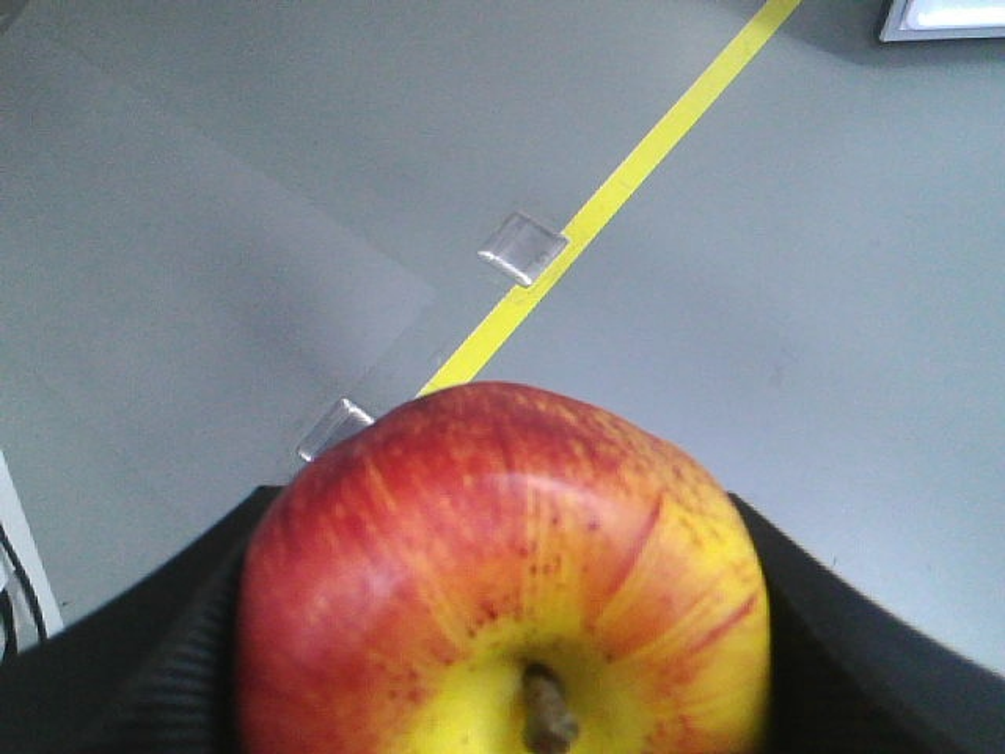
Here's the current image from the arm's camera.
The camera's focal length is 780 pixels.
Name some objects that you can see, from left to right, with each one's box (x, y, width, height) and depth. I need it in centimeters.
1. clear plastic block: [297, 397, 77, 66]; 125.4 cm
2. clear plastic block: [477, 212, 91, 75]; 135.7 cm

